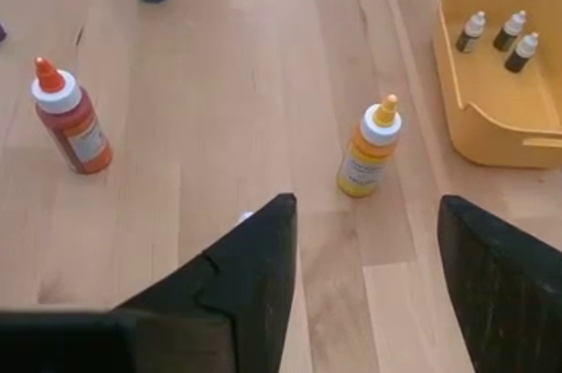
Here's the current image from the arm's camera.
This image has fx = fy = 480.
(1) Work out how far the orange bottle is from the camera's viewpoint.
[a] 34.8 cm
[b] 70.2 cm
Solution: [a]
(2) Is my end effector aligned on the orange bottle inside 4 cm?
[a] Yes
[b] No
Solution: [b]
